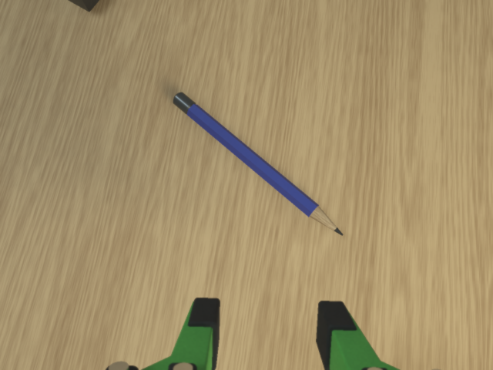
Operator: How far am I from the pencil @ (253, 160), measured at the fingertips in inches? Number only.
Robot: 4
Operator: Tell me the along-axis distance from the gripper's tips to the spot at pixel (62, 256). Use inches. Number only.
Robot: 3
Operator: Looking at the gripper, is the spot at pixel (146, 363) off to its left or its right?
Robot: left
